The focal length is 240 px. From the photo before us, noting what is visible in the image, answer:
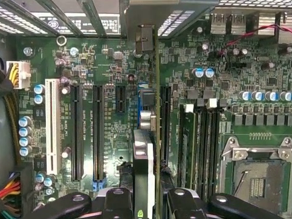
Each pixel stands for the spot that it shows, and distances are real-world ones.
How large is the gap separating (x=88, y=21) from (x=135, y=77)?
75 mm

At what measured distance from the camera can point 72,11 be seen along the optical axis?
0.13 meters

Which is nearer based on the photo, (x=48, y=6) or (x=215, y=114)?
(x=48, y=6)

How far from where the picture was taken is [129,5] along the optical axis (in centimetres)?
11.3

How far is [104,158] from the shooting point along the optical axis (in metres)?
0.23

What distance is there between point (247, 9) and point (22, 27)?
174mm

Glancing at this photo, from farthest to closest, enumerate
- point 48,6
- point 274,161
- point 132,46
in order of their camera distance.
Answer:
point 274,161, point 132,46, point 48,6

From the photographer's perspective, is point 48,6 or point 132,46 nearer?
point 48,6

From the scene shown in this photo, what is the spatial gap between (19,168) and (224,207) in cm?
17.9

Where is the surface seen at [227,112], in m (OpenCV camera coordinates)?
(0.077, 0.003, 0.232)

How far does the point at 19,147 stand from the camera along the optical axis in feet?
0.71

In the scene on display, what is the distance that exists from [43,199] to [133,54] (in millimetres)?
163

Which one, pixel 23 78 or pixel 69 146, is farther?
pixel 69 146

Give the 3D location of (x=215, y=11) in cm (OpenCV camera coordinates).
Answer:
(5.6, -7.9, 19.2)

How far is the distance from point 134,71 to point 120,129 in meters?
0.06

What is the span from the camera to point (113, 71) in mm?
217

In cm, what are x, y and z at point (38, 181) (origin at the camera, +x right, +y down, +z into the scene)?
(-9.9, 6.6, 21.6)

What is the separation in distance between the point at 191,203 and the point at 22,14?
0.450 ft

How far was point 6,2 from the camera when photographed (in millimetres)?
115

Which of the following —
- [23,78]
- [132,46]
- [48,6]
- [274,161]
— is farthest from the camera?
[274,161]

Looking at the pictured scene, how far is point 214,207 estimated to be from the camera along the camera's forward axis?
9.6 cm

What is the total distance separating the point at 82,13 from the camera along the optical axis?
0.14 metres

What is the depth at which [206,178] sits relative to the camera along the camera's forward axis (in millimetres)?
237
